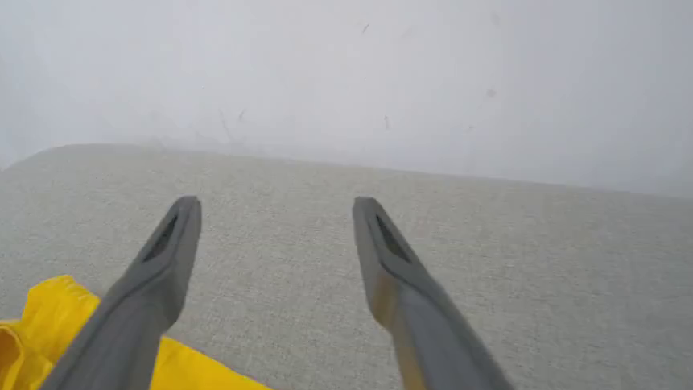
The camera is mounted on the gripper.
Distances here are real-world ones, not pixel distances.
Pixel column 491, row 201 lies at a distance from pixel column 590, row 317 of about 13.2 cm.
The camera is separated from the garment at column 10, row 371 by 19.4 cm.
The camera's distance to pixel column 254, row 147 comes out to 67.0 cm.
